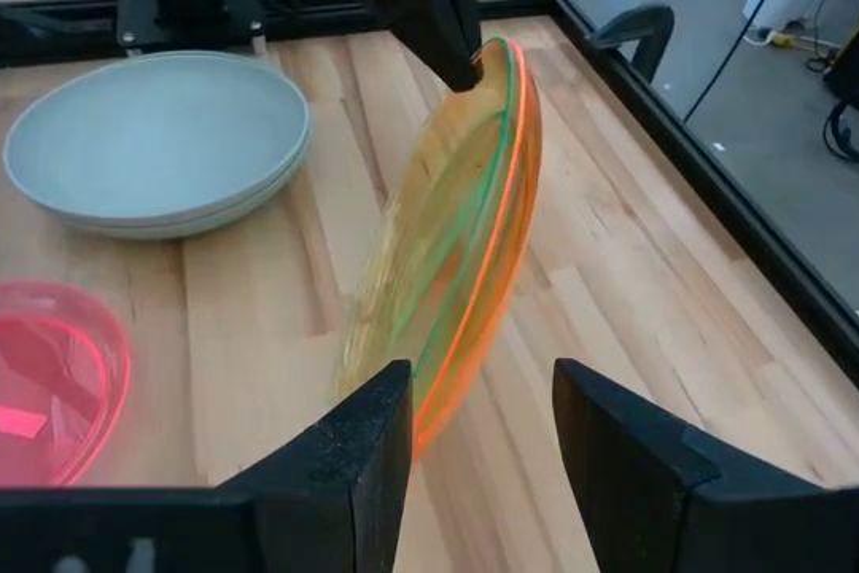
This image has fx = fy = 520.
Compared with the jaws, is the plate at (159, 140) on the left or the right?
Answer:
left
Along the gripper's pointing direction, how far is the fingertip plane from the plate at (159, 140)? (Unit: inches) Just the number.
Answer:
12.0
